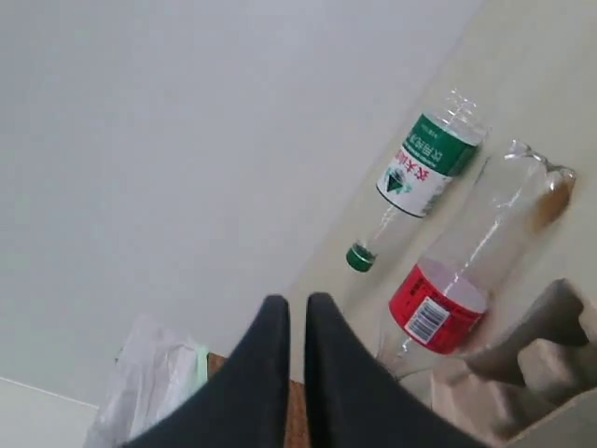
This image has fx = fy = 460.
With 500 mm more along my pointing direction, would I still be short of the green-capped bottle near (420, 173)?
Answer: nope
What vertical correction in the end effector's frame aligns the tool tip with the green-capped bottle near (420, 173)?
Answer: 6.3 cm down
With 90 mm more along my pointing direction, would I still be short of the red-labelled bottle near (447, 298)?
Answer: yep
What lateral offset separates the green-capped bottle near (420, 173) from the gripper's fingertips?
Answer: 13.1 cm right
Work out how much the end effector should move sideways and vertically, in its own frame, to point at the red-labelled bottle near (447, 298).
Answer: 11.7 cm right and 11.8 cm down
